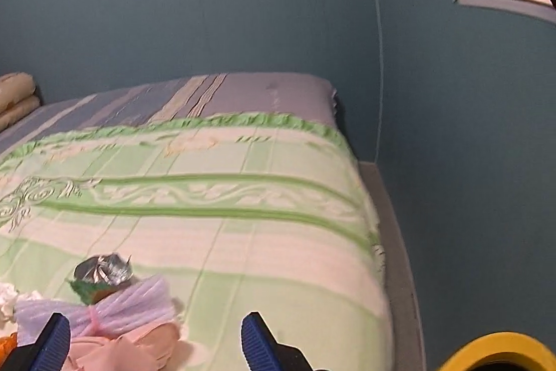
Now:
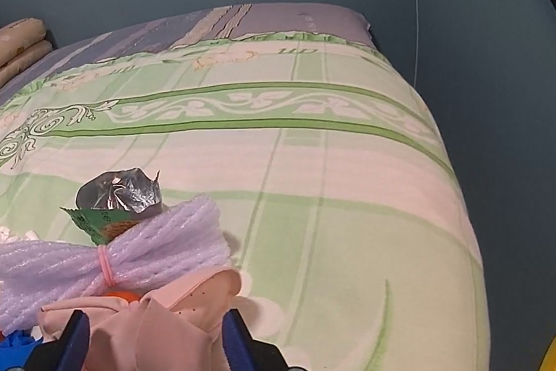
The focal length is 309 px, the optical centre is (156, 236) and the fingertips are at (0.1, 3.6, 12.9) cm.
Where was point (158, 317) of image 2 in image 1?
[127, 346]
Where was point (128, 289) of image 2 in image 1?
[109, 333]
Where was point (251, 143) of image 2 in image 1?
[200, 229]
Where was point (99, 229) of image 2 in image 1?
[88, 293]
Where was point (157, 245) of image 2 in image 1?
[127, 306]
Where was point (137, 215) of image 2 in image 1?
[115, 286]
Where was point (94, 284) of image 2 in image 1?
[86, 329]
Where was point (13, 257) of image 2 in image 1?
[33, 311]
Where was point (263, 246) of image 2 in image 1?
[199, 308]
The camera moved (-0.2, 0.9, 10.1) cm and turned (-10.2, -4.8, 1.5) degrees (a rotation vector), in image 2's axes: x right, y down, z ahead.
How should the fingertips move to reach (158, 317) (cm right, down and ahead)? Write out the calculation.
Same point in image 1: (127, 346)
Lens distortion: too large to triangulate
Depth ~ 11.6 cm
Right of the camera = (x - centre x) * depth / focal length = (158 - 156) * 11.6 / 309 = 0.1 cm
Down from the camera = (y - centre y) * depth / focal length = (317 - 236) * 11.6 / 309 = 3.0 cm
From the fingertips = (right, down, depth) - fingertips = (0.1, 3.0, 11.6) - (0.1, 3.6, 12.9) = (0.0, -0.6, -1.3) cm
Between the fingers? yes
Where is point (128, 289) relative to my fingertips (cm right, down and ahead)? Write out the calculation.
Same point in image 1: (109, 333)
Lens distortion: too large to triangulate
Depth ~ 17.6 cm
Right of the camera = (x - centre x) * depth / focal length = (128 - 156) * 17.6 / 309 = -1.6 cm
Down from the camera = (y - centre y) * depth / focal length = (289 - 236) * 17.6 / 309 = 3.0 cm
From the fingertips = (right, down, depth) - fingertips = (-1.6, 3.0, 17.6) - (0.1, 3.6, 12.9) = (-1.7, -0.6, 4.7) cm
Between the fingers? no
